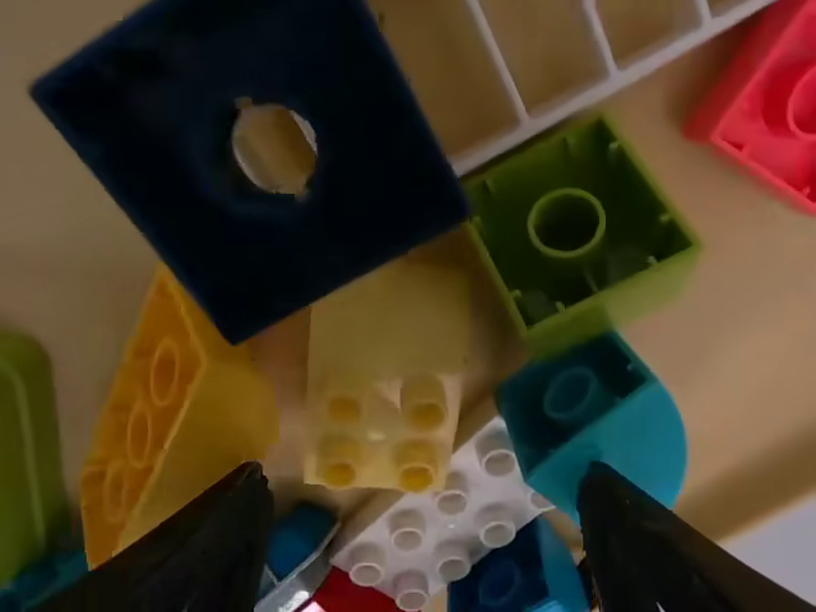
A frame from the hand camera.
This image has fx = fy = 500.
> Is the red block at (757,115) inside a full-height crop that spans from the image's right edge to the gripper?
(a) no
(b) yes
b
> Would nudging the green block at (584,247) rightward in the camera's view give it more room from the red block at (757,115)?
(a) yes
(b) no
b
> Which half of a non-mirrored copy of this photo contains the green block at (584,247), left or right?
(a) right
(b) left
a
